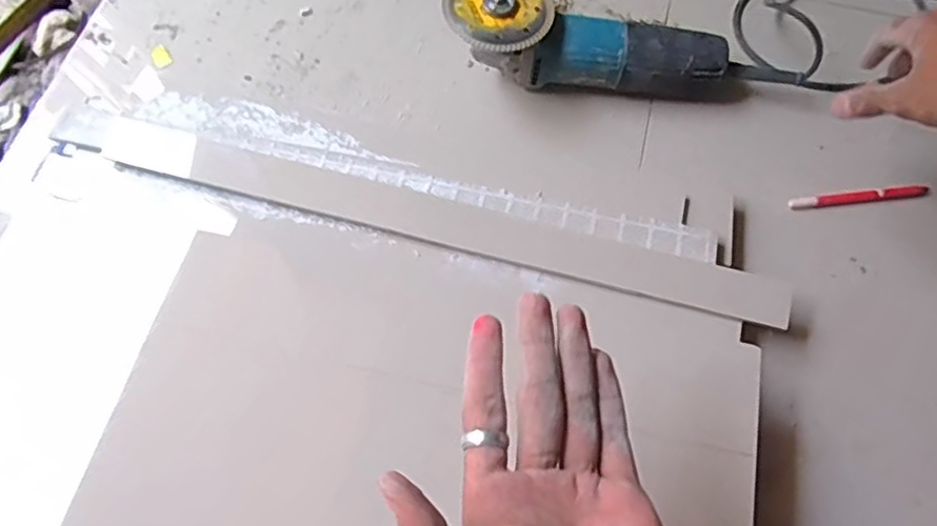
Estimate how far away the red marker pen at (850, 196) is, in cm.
60.5
